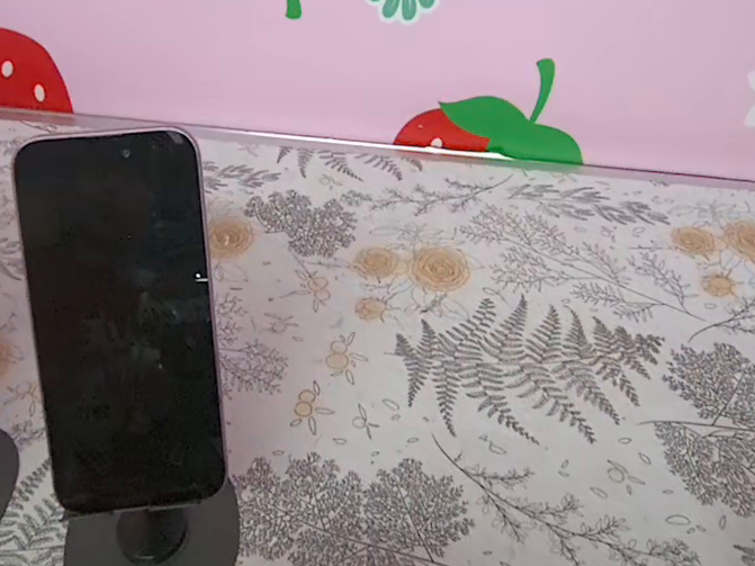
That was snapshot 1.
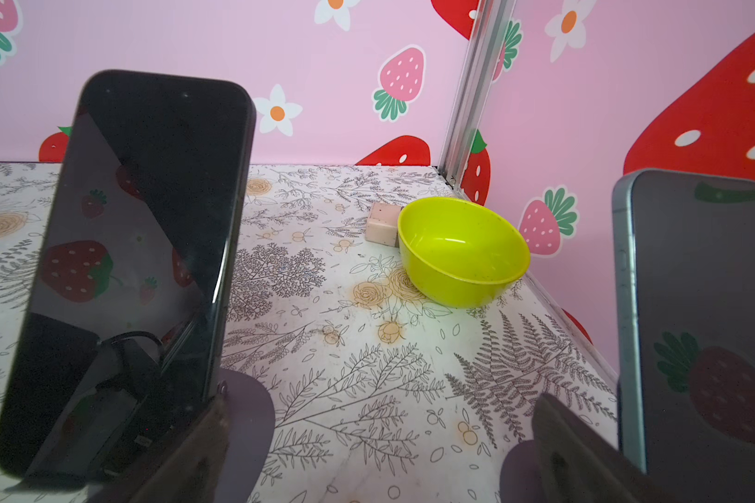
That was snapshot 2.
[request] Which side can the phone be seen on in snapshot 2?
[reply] Left.
